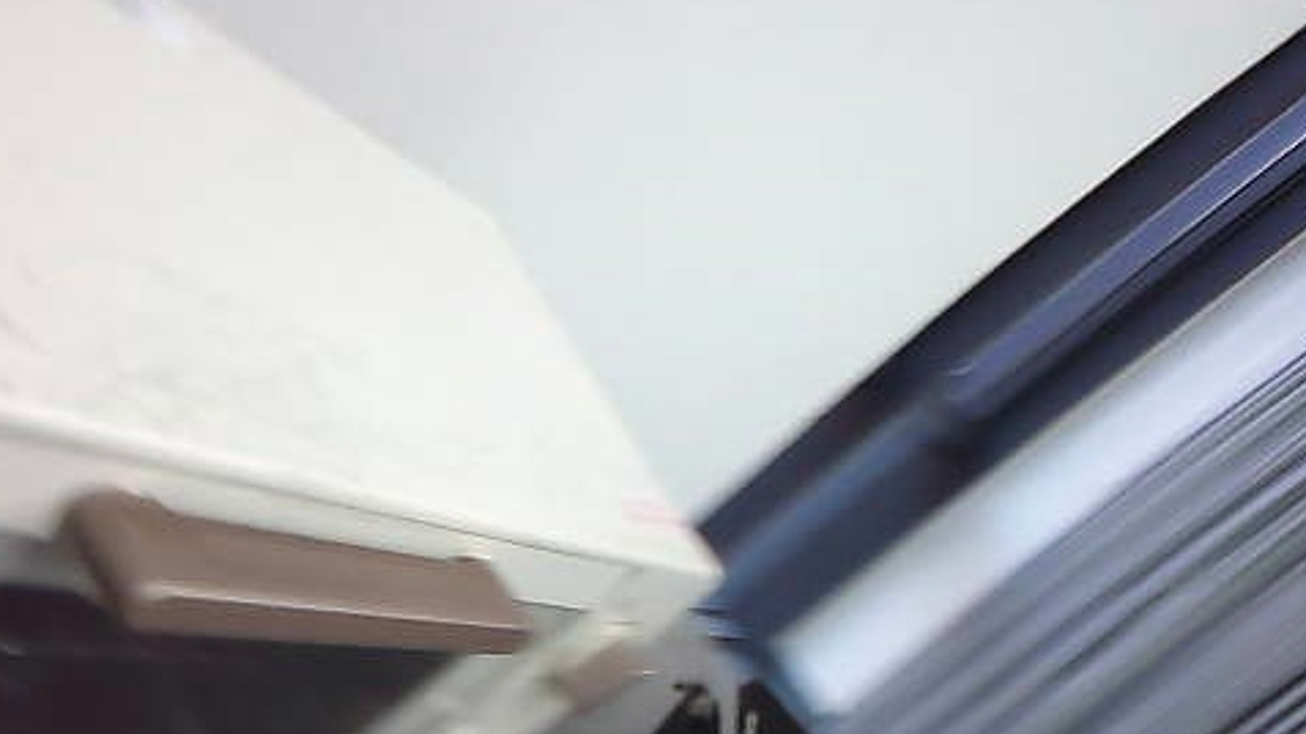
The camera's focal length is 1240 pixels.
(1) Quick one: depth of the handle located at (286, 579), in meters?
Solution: 0.266 m.
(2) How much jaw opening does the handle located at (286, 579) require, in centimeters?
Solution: 2.5 cm.
